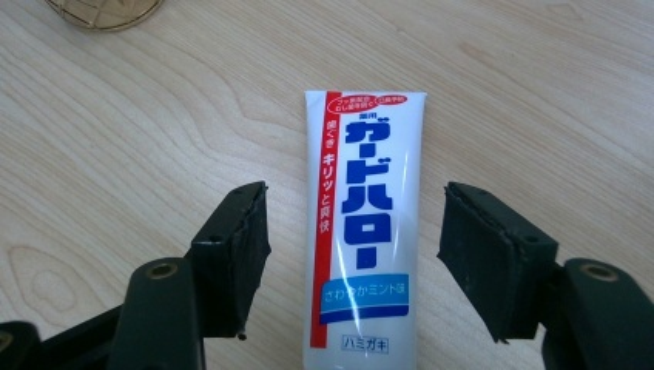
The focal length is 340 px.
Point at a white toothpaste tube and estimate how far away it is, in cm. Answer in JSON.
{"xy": [366, 232], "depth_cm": 12.5}
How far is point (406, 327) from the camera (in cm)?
11.3
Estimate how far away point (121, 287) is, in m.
0.151
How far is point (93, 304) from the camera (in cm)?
14.9
